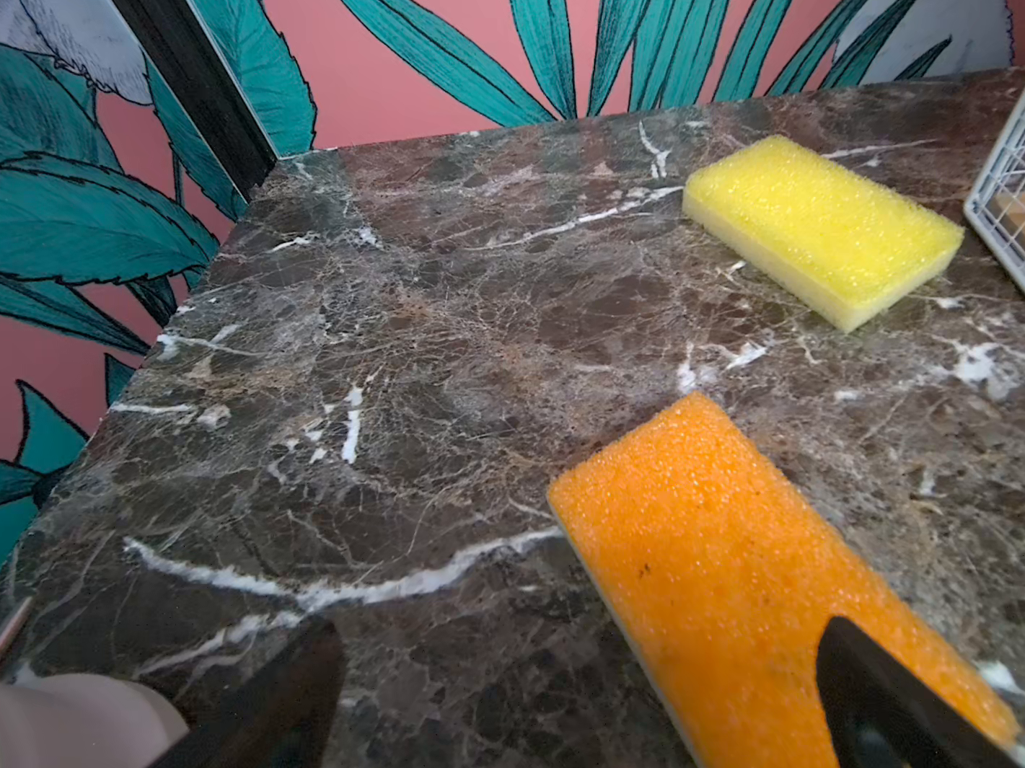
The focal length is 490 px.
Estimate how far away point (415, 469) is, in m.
0.199
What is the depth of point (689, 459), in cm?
16.5
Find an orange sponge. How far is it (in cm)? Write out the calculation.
Position in the image: (721, 569)
Endpoints: (659, 690), (863, 561)
Size in the image = sqrt((863 - 659)**2 + (690 - 561)**2) = 241 px
Physical size ~ 6.7 cm
Distance = focal length * physical size / size in the image = 490 * 6.7 / 241 = 13.6 cm
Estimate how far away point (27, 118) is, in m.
0.263
